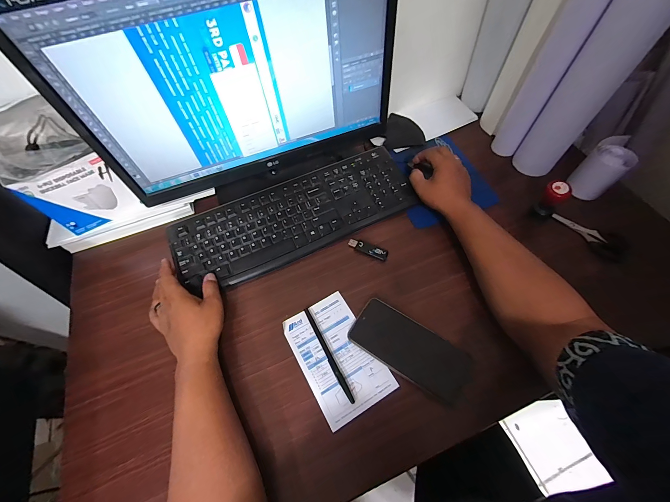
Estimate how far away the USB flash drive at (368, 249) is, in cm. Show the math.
Edge pixels: (348, 240), (387, 257)
True span ≈ 7.3 cm
Span in pixels = √((387 − 348)² + (257 − 240)²) = 43 px
Focal length ≈ 290 px
Distance = focal length × true span ÷ span in pixels = 290 × 7.3 ÷ 43 = 49.2 cm
